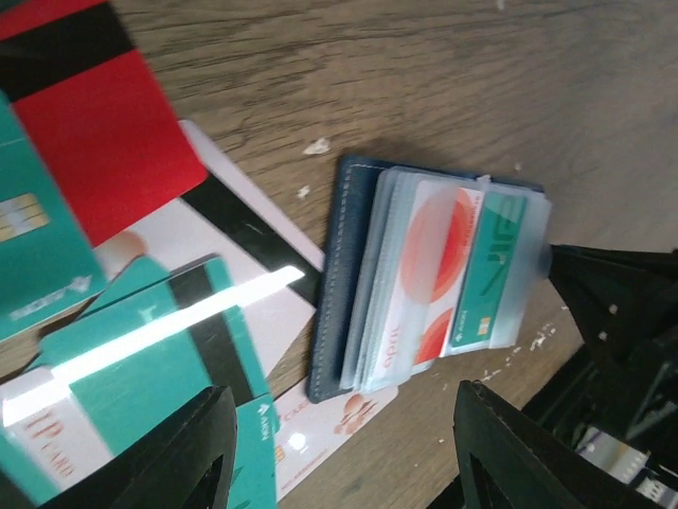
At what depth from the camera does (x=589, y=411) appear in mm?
445

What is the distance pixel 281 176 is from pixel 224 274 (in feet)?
0.124

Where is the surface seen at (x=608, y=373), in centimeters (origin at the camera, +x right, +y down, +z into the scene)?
(13.5, 5.9, 20.9)

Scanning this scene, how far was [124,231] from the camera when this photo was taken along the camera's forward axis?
0.113 m

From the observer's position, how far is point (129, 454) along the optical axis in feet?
0.205

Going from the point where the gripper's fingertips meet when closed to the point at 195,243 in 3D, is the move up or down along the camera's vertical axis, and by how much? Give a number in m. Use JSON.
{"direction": "up", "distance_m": 0.039}

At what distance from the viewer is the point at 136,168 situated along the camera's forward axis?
0.110m

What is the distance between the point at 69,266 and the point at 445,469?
0.924ft

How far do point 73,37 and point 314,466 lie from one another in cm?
18.9

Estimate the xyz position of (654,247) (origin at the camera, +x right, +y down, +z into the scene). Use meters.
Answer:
(0.365, -0.012, 0.481)

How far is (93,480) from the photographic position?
0.056 m

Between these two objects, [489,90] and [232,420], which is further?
[489,90]

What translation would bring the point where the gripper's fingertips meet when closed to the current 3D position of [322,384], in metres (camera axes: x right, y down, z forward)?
(-0.010, 0.020, 0.084)

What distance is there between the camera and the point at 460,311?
0.204 m

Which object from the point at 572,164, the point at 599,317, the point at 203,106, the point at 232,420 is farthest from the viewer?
the point at 572,164

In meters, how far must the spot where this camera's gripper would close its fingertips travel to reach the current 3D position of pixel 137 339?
0.069

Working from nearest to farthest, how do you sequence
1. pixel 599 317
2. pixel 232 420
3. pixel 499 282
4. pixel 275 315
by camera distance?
pixel 232 420, pixel 275 315, pixel 499 282, pixel 599 317

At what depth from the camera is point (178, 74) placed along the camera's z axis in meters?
0.111

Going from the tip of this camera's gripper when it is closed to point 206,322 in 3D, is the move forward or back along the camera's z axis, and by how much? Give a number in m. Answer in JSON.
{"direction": "forward", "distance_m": 0.042}

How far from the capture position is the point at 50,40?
9.2 centimetres

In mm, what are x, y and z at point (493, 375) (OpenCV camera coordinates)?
(109, 86, 301)

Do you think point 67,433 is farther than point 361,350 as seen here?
No

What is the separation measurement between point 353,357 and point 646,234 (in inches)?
16.88

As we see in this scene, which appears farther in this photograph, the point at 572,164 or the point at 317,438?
the point at 572,164

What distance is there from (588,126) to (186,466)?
0.310 metres

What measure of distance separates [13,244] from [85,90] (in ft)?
0.133

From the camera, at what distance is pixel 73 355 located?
0.372ft
